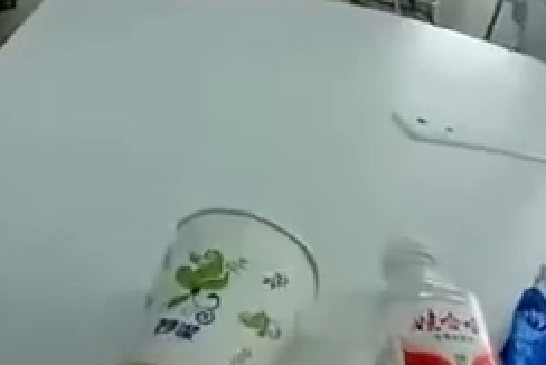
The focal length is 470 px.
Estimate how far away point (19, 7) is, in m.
2.690
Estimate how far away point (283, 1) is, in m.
0.813
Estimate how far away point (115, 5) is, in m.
0.617
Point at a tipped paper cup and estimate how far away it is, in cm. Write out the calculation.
Location: (218, 316)
Edge pixels: (150, 293), (282, 348)
Size in pixels = √((282 − 150)² + (348 − 293)²) = 143 px
Actual size ≈ 5.6 cm
Depth = focal length × actual size ÷ size in pixels = 470 × 5.6 ÷ 143 = 18.4 cm
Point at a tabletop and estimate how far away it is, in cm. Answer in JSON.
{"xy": [283, 110], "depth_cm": 43.8}
